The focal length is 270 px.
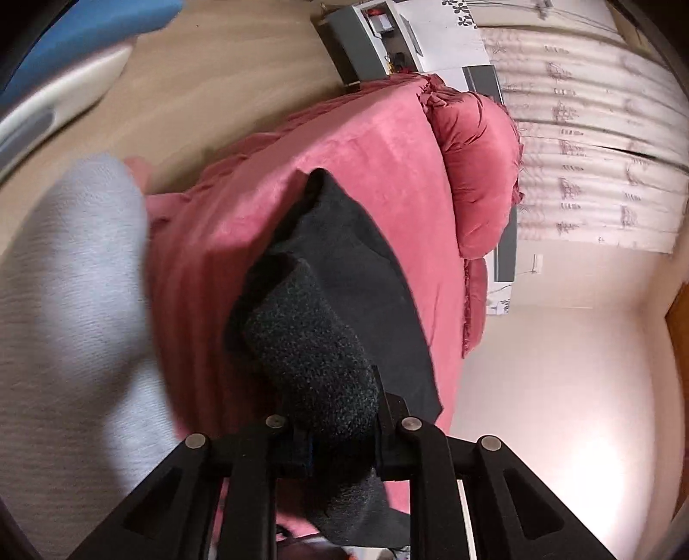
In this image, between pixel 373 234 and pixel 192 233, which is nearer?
pixel 192 233

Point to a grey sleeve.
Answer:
(72, 301)

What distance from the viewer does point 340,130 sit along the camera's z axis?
31.8cm

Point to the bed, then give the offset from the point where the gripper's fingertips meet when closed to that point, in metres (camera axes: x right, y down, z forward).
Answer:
[366,155], offset (0.035, -0.245, 0.218)

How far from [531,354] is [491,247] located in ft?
5.854

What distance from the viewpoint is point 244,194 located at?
0.210 meters

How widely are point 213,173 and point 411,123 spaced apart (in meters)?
0.488

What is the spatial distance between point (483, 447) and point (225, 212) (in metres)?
0.224

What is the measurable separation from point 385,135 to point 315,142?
19.9 centimetres

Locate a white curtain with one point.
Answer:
(594, 142)

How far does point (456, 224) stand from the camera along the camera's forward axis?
43.21 inches

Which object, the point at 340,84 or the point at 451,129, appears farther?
the point at 340,84

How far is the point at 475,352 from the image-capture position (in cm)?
255.4

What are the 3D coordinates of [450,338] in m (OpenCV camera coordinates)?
(0.425, 0.154, 0.993)

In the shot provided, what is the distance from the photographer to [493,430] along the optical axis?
1.939 m

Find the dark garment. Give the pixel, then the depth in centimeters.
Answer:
(314, 344), 9.0 centimeters

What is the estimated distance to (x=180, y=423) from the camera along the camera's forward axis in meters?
0.137

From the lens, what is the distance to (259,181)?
226mm

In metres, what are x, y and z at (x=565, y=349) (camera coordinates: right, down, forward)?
(2.367, 0.523, 2.067)

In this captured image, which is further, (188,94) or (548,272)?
(548,272)

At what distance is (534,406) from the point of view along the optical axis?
1897 millimetres
